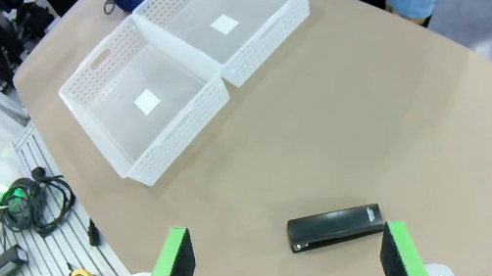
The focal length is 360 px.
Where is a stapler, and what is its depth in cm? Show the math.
Pixel: (335, 228)
Endpoints: (288, 238), (382, 214)
Span in the image = sqrt((382 - 288)^2 + (238 - 214)^2) = 97 px
True span: about 11.4 cm
Distance = focal length * true span / span in the image = 360 * 11.4 / 97 = 42.3 cm
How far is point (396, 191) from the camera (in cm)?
44.4
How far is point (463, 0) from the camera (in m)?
1.715
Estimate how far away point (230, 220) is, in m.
0.479
